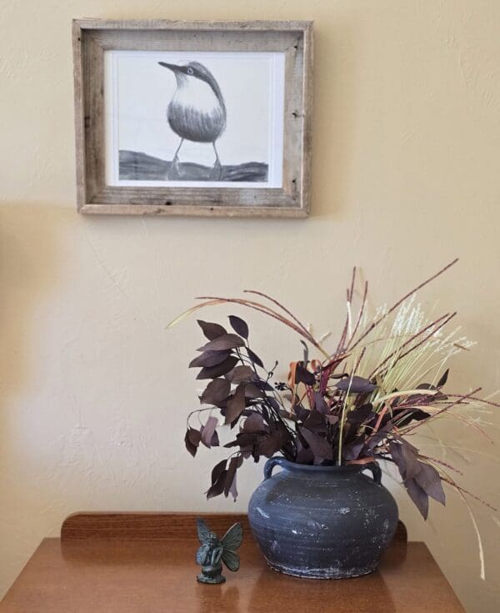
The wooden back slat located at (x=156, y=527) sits two hundred twenty-three centimetres from the camera.
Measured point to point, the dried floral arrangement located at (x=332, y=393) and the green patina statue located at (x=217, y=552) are thirty-four centimetres apart.
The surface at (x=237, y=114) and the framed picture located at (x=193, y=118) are eight centimetres apart.
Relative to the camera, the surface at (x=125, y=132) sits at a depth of two hundred twenty-five centimetres.
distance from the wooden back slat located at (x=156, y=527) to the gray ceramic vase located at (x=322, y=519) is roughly thirty-seven centimetres
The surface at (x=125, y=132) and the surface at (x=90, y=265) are twenty-five centimetres apart.
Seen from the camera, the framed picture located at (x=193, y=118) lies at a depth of two hundred twenty-five centimetres.
